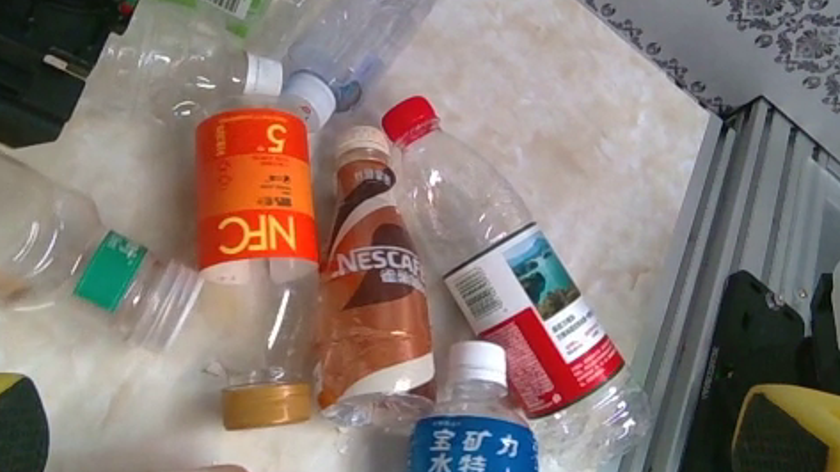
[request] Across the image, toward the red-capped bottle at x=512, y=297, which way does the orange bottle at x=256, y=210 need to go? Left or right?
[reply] Right.
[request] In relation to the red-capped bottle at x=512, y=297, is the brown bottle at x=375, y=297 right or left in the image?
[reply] Left.
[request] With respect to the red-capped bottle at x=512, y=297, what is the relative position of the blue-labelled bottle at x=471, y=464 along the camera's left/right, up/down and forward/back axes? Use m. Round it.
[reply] Left by 0.03 meters, down by 0.06 meters, back by 0.06 meters.
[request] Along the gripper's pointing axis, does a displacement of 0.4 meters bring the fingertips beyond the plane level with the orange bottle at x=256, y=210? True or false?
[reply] True.
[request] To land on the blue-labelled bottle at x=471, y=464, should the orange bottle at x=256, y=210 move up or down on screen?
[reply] Down.
